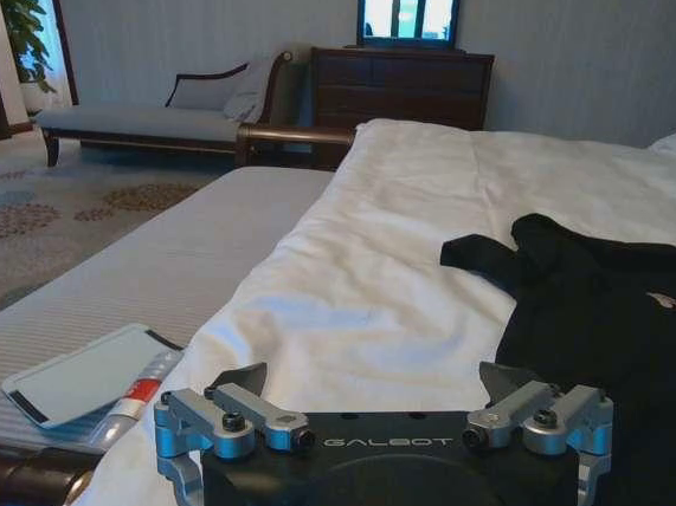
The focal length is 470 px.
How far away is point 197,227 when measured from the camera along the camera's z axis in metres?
1.14

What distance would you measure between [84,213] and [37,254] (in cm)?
55.6

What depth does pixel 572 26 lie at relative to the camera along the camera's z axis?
10.302 feet

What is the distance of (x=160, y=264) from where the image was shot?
3.125ft

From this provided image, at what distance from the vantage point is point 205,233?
111.0 centimetres

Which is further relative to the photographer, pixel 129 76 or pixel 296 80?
pixel 129 76

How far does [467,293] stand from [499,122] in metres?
3.29

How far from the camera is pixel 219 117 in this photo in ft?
10.50

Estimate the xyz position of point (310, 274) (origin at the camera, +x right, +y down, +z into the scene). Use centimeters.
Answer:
(-3.0, 2.5, 52.5)

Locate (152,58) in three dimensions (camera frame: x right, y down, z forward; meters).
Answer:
(-1.458, -1.530, 3.727)

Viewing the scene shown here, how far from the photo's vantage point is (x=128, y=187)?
9.915 ft

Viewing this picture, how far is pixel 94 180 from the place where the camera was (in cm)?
312.8

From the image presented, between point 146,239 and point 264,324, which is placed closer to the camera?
point 264,324

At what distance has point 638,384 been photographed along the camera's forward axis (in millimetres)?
372

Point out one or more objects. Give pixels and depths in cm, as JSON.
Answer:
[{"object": "phone", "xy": [81, 372], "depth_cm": 61.0}]

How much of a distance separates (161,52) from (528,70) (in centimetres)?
276.3

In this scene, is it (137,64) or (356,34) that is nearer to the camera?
(356,34)

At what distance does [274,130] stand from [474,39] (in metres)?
2.16
